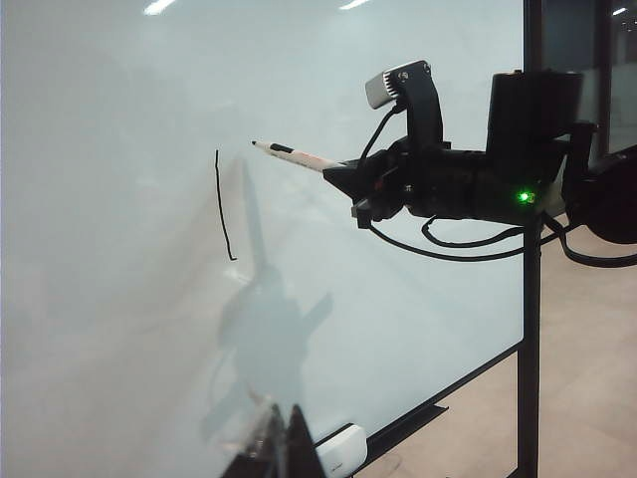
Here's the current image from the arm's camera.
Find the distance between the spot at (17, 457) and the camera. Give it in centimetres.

43.9

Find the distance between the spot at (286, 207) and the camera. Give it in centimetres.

56.5

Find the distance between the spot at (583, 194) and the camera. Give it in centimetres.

31.8

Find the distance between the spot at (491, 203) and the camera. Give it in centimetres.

34.3

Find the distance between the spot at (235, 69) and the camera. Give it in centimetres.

49.9

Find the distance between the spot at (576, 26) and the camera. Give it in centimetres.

343.2

